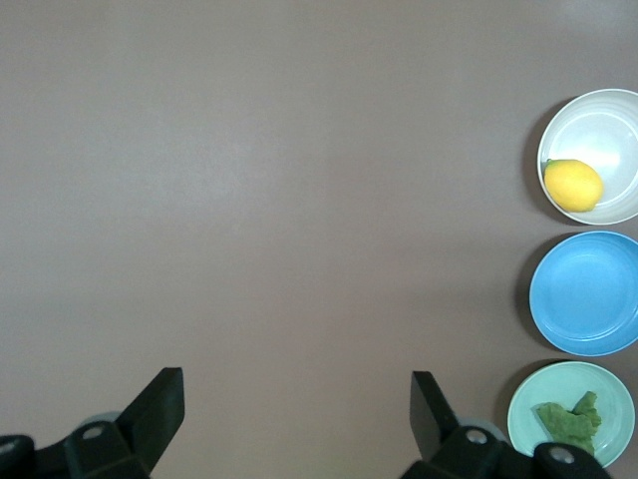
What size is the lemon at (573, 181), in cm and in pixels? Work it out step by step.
Real span ≈ 7.5 cm
Edge pixels: (573, 160), (573, 212)
Span in pixels = 212 − 160 = 52 px
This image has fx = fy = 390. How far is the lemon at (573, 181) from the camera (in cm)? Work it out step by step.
Depth = focal length × real span / span in pixels = 390 × 7.5 / 52 = 56.2 cm
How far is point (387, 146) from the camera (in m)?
0.600
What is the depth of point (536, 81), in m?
0.582
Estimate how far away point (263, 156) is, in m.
0.609
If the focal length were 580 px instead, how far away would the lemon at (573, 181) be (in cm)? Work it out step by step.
Depth = focal length × real span / span in pixels = 580 × 7.5 / 52 = 83.7 cm
